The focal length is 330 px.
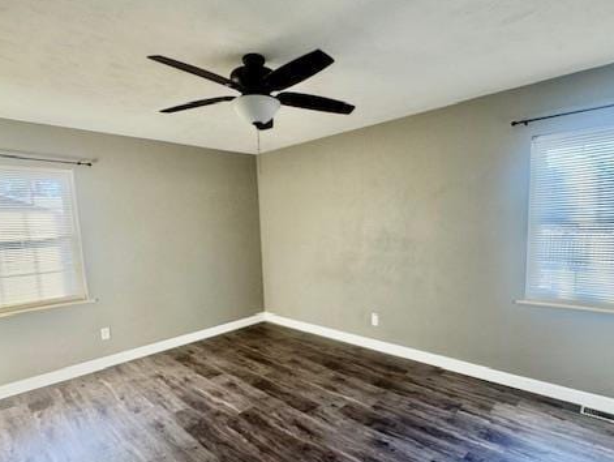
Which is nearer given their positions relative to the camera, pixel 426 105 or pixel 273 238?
pixel 426 105

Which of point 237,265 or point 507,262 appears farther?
point 237,265

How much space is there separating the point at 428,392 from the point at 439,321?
2.43ft

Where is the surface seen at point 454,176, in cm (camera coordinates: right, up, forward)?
(139, 48, 309)

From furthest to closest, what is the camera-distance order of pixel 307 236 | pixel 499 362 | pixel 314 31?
pixel 307 236, pixel 499 362, pixel 314 31

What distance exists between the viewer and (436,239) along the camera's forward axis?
10.6ft

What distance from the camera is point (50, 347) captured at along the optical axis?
3.26 metres

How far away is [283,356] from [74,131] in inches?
124

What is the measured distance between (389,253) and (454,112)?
1492mm

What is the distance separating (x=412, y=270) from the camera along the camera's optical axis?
340 centimetres

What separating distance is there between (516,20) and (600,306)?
2054mm

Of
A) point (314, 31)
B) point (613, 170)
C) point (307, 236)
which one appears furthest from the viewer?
point (307, 236)

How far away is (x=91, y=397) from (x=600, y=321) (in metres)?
4.22

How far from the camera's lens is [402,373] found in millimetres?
3067

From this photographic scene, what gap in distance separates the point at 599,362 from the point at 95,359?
4607 millimetres

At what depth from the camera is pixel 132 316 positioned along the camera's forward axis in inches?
149

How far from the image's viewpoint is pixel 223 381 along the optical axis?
308 cm

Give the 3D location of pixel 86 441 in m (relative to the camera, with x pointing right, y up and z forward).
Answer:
(-1.54, -1.49, 2.26)

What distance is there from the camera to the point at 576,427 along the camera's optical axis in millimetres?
2096

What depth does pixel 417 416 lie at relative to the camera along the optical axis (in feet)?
7.69

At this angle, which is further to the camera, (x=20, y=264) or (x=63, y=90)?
(x=20, y=264)

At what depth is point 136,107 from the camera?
299 cm

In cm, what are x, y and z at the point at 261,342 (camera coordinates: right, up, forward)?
(-56, -144, 410)
